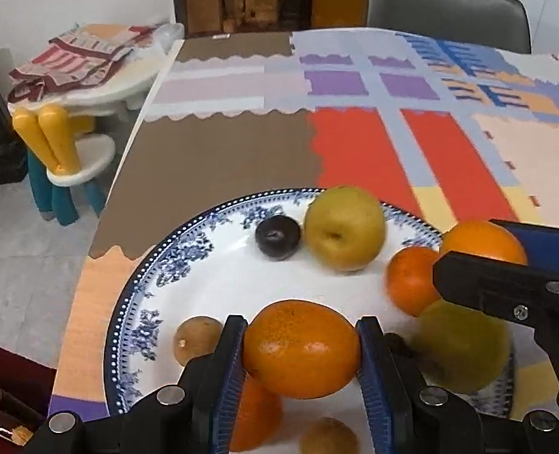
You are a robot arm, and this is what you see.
For this photo, is point (212, 427) or point (27, 54) closer to the camera? point (212, 427)
Does the camera see point (107, 103) at a greater distance than point (223, 97)? (Y/N) Y
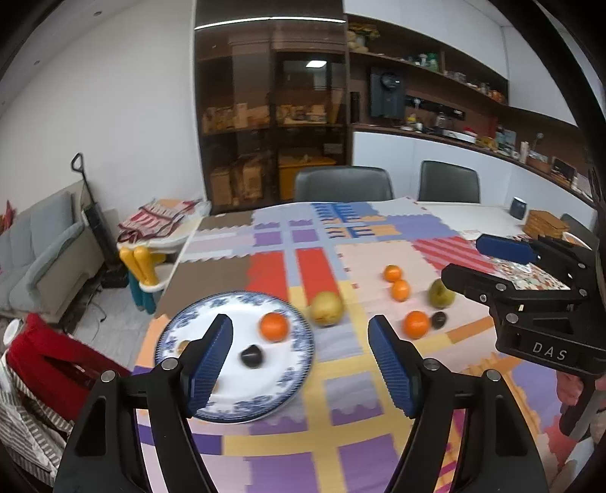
For this photo, is point (354, 163) or point (213, 273) closer to the camera? point (213, 273)
Does the camera see point (143, 118) at a greater distance than point (445, 195)? (Y/N) Y
